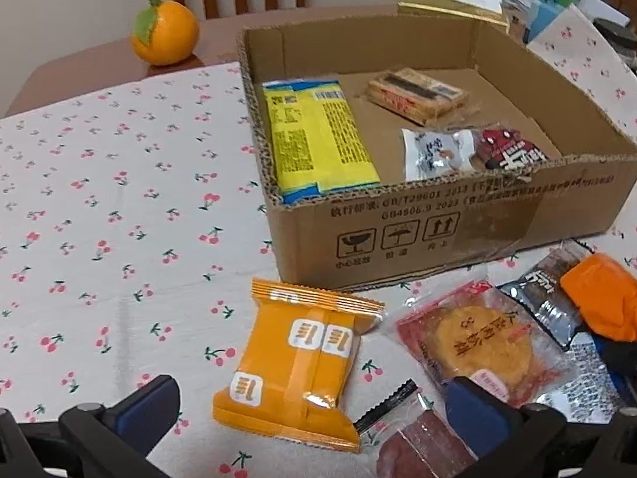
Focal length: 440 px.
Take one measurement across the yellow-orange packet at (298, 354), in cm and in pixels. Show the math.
Real size ~ 7.8 cm
Endpoints: (283, 438), (310, 288)
Size in the image = sqrt((310 - 283)**2 + (438 - 288)**2) = 152 px
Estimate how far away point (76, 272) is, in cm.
26.9
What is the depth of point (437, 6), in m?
0.420
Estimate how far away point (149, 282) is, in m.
0.263
